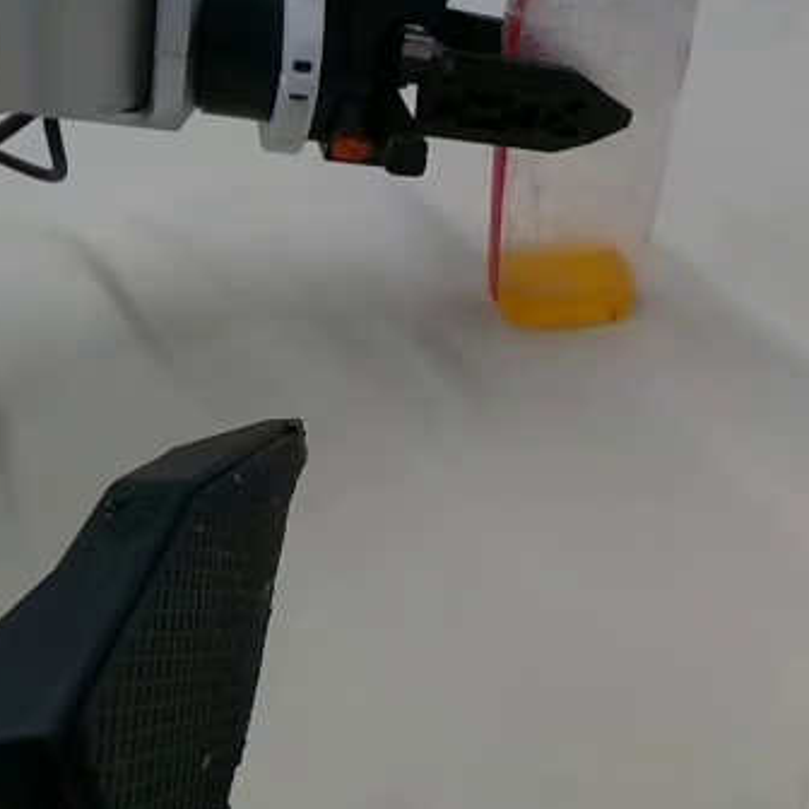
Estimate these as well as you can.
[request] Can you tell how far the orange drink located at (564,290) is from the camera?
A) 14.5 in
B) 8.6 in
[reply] A) 14.5 in
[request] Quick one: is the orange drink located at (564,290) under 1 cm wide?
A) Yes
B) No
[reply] B) No
